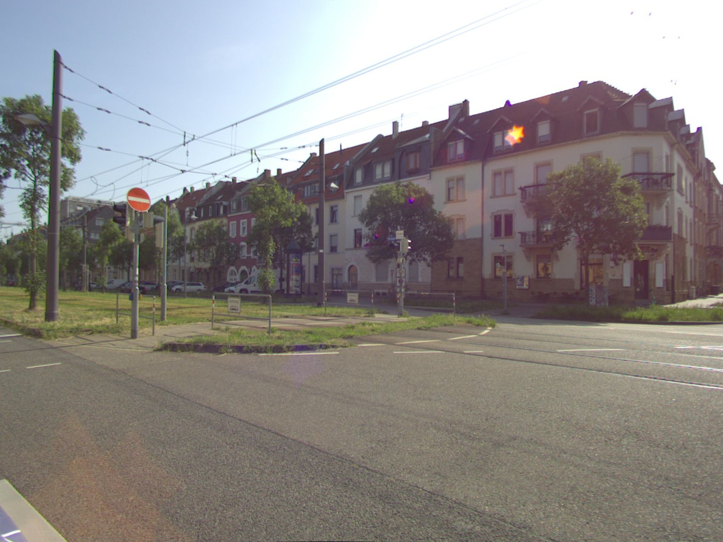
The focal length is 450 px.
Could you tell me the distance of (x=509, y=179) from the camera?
37779mm

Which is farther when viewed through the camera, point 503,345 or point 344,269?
point 344,269

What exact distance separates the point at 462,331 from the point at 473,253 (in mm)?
27883

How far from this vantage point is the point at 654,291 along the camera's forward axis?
106 ft

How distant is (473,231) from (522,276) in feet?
18.6

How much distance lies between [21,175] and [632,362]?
1955 cm

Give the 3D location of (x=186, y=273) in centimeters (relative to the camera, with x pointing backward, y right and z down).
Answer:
(-7345, -2918, 45)

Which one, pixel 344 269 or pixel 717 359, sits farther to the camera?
pixel 344 269

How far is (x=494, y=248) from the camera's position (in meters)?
38.3

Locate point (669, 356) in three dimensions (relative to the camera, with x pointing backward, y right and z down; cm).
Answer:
(-847, 549, 148)

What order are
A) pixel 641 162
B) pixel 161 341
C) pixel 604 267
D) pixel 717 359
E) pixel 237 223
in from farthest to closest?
1. pixel 237 223
2. pixel 604 267
3. pixel 641 162
4. pixel 161 341
5. pixel 717 359

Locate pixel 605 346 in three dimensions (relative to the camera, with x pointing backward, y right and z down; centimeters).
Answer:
(-973, 505, 153)

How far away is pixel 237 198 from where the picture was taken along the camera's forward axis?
64367mm

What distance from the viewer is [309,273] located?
53.3 meters

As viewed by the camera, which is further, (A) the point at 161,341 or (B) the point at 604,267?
(B) the point at 604,267

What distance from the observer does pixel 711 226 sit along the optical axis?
2029 inches

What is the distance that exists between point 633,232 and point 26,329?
28424mm

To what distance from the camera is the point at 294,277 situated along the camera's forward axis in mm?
38949

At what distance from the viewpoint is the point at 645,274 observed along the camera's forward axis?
107 feet

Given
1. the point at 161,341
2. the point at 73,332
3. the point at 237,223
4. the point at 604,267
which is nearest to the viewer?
the point at 161,341

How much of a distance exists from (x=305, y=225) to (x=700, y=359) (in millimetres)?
35256

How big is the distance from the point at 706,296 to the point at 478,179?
2829cm

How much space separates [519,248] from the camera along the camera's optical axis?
121ft
